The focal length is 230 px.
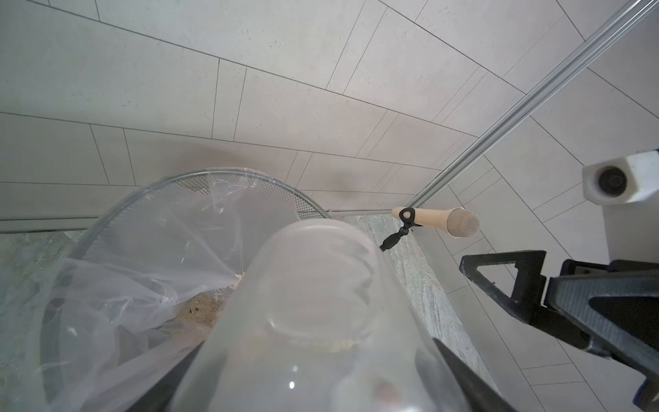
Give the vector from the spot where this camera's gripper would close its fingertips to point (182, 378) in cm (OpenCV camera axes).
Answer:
(-4.2, -0.5, -2.6)

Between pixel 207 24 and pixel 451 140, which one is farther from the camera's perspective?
pixel 451 140

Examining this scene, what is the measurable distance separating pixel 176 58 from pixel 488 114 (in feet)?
2.356

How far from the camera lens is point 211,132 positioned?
1.362 ft

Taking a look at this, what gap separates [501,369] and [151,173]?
1037 millimetres

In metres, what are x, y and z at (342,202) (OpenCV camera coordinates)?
(0.070, -0.040, 0.739)

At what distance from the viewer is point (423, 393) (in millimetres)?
88

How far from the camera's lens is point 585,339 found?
182mm

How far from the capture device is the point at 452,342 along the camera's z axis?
64.8cm

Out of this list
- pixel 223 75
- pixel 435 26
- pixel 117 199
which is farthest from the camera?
pixel 117 199

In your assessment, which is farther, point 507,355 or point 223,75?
point 507,355

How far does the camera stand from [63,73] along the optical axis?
0.287m

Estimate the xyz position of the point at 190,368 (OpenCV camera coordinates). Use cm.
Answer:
(-4.2, 4.6, 7.4)

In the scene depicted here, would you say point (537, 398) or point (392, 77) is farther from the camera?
point (537, 398)

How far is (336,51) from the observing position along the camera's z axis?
1.198ft

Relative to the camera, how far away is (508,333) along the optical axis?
680 millimetres

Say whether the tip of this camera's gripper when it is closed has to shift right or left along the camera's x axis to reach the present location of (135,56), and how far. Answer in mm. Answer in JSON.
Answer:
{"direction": "left", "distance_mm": 238}

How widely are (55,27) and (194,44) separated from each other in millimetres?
136

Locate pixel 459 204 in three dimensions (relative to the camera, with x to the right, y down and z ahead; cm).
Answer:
(47.2, -3.7, 77.8)

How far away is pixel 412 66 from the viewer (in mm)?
430

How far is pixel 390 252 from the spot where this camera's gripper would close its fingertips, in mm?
670

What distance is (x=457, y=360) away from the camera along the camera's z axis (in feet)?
0.257

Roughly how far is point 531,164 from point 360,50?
57.5cm

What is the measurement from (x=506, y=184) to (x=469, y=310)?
0.396 m

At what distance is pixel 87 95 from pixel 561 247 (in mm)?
987

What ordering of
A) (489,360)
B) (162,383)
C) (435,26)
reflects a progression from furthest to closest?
(489,360)
(435,26)
(162,383)

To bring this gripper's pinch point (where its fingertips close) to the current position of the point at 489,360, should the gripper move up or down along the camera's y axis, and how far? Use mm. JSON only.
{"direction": "down", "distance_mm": 373}
